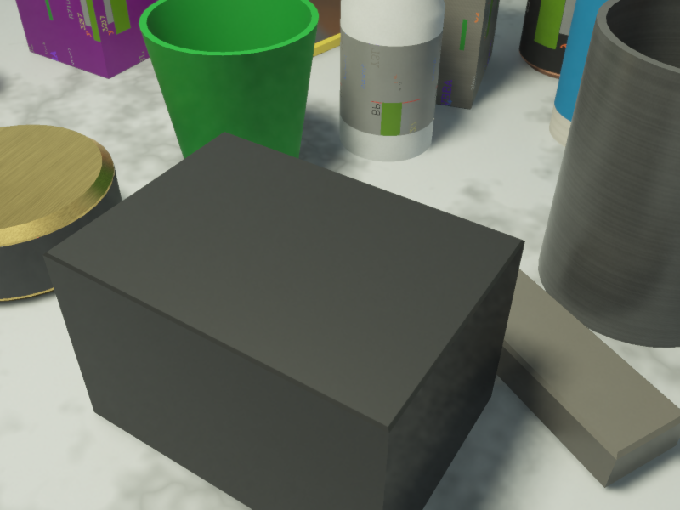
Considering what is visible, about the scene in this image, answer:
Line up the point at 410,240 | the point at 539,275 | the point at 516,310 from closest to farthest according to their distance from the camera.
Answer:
the point at 410,240 < the point at 516,310 < the point at 539,275

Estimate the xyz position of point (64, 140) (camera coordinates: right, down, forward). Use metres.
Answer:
(-0.118, -0.049, 0.318)

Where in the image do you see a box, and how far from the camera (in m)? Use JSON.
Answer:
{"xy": [288, 327], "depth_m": 0.183}

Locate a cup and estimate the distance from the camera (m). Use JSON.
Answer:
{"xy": [233, 81], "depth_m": 0.297}

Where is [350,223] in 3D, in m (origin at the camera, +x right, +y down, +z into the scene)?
(0.003, -0.009, 0.216)

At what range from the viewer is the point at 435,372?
0.177 meters

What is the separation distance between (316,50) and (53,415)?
0.289m

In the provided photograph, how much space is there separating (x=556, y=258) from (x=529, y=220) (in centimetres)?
5.2

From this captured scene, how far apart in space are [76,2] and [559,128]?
0.898 feet

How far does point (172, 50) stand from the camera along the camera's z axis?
292 millimetres

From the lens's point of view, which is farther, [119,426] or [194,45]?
[194,45]

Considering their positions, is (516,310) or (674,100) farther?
(516,310)

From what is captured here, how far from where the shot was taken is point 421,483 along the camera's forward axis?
207 mm

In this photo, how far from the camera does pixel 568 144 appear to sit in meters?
0.270

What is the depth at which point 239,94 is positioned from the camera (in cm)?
30.2

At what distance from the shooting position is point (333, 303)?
190mm

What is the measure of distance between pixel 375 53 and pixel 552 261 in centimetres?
12.4

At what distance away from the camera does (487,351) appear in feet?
0.728

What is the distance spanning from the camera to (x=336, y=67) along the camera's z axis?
1.481 feet
